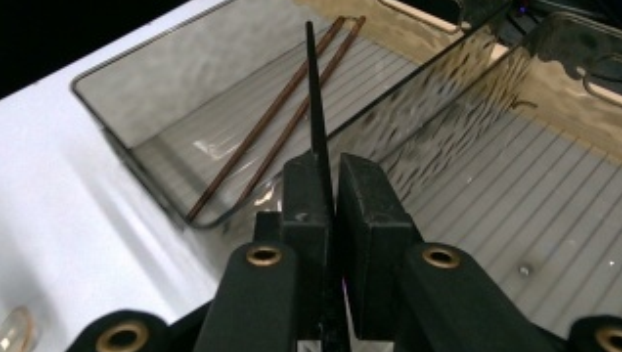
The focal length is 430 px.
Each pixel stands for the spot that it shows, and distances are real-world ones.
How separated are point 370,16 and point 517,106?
148 mm

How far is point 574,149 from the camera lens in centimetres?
30.0

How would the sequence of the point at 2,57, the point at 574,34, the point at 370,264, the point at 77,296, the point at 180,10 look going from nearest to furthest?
the point at 370,264 < the point at 77,296 < the point at 574,34 < the point at 180,10 < the point at 2,57

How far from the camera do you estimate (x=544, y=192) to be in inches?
11.06

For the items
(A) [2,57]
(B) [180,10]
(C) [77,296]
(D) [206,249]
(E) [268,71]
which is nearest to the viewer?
(D) [206,249]

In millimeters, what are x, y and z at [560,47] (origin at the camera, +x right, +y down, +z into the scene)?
(164, -85, 286)

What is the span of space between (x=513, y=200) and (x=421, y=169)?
6.8cm

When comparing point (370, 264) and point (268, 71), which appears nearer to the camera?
point (370, 264)

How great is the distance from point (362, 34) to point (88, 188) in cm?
26.8

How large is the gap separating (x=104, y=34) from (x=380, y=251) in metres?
0.62

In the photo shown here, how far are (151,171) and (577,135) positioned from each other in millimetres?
305

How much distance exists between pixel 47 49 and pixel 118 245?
39.9cm

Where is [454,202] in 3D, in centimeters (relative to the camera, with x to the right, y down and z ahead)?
(9.2, 1.7, 28.0)

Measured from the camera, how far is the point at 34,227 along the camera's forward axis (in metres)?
0.28

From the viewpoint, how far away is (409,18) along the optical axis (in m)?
0.36

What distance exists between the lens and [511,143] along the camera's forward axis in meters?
0.31

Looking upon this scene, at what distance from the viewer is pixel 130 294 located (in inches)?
9.96

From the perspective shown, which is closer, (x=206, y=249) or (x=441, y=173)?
(x=206, y=249)

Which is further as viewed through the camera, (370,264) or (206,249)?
(206,249)

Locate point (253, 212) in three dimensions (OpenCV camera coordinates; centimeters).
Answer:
(-2.8, 1.7, 20.4)

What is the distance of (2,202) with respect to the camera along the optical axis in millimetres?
298

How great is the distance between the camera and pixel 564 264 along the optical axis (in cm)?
25.1

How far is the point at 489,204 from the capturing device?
0.28 metres
